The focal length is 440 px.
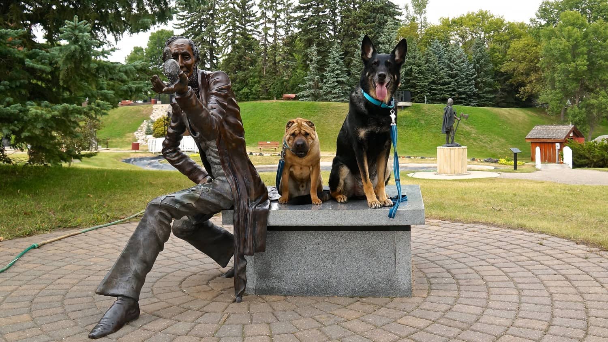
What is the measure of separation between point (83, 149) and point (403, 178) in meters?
14.1

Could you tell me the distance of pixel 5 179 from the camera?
1005 centimetres

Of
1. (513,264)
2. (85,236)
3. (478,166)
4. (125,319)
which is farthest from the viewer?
(478,166)

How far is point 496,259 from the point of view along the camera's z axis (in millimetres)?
5113

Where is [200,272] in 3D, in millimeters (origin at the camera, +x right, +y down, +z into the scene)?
(-1152, 1128, 4941)

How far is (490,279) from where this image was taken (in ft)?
14.5

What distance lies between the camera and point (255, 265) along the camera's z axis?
14.0 feet

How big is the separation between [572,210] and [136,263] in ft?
25.5

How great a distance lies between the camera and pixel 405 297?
404 centimetres

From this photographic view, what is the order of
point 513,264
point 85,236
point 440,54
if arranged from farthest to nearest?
1. point 440,54
2. point 85,236
3. point 513,264

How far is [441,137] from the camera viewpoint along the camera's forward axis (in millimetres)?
35312

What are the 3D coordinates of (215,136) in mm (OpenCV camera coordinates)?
(-747, -291, 3748)

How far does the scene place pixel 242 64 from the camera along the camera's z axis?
1981 inches

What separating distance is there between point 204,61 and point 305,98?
12971mm

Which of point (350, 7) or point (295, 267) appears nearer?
point (295, 267)

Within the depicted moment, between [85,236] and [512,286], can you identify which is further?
[85,236]

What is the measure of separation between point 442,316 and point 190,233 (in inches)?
96.0

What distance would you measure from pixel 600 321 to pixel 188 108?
352 cm

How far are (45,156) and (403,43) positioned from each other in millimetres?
8545

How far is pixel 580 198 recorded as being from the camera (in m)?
9.47

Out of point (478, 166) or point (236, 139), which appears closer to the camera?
point (236, 139)

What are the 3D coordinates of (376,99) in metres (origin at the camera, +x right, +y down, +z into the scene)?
(0.64, -0.63, 3.93)

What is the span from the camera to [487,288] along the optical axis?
13.7 feet
